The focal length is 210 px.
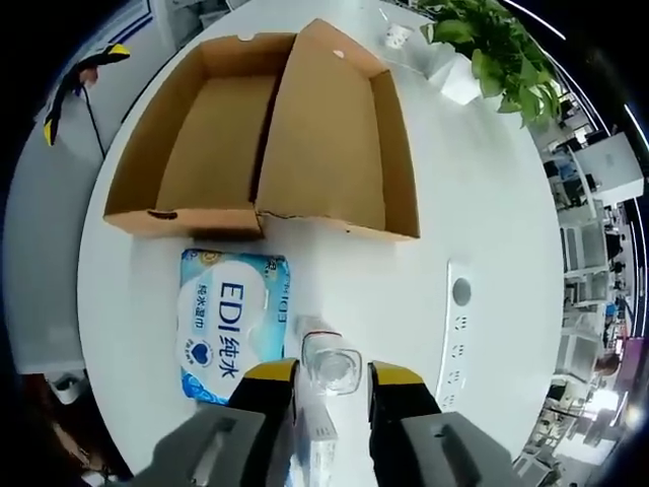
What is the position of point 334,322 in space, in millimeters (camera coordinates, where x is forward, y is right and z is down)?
(224, 0, 64)

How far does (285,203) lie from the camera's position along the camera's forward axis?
0.473ft

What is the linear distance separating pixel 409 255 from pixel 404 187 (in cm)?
8.3

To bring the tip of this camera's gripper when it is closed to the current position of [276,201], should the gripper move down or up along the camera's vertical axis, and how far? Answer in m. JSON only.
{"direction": "up", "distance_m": 0.097}

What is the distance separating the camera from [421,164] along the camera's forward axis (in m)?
0.275

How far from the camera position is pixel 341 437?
8.22 inches

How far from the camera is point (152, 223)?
13.2 centimetres

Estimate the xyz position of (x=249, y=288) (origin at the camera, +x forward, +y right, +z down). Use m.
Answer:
(0.151, -0.063, 0.020)

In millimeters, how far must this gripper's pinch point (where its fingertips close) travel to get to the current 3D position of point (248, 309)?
80

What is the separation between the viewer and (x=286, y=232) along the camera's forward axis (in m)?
0.223

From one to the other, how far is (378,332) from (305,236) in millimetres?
135

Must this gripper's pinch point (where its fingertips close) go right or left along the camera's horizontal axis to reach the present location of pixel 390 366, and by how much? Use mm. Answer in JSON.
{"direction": "right", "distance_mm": 17}

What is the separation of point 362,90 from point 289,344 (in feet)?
1.169

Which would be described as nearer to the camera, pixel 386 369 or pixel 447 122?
pixel 386 369

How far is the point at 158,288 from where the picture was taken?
183 mm

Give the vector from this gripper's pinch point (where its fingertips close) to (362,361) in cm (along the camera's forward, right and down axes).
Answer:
(9.9, 2.2, 5.9)

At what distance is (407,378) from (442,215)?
25.4 cm

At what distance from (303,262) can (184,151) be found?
218mm

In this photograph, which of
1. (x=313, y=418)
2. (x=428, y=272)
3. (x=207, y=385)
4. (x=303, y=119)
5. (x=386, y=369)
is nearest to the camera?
(x=386, y=369)

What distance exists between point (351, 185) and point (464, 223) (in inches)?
7.64

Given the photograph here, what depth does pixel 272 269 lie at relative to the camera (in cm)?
16.7

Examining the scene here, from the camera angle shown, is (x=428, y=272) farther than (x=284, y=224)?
Yes

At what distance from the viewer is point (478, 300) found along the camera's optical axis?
27.4 cm

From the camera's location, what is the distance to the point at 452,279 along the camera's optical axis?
26.5cm

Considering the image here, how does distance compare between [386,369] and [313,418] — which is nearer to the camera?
[386,369]

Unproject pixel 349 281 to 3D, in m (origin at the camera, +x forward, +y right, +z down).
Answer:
(0.233, 0.017, 0.021)

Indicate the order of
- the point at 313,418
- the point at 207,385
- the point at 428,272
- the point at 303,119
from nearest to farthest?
the point at 207,385 < the point at 303,119 < the point at 313,418 < the point at 428,272
